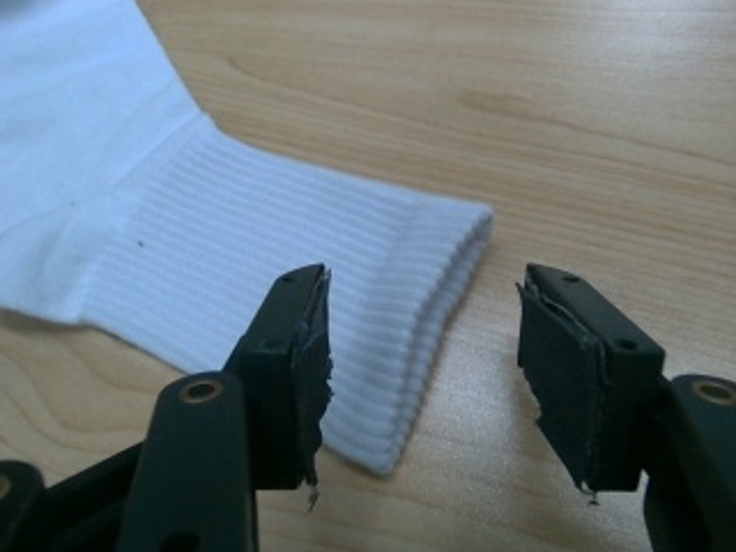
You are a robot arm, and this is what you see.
* **viewer distance to the long sock at <242, 231> (inches):** 6.1
* **viewer distance to the spot at <343, 42> (inches):** 7.2
* **viewer distance to the spot at <228, 192> (inches):** 6.4
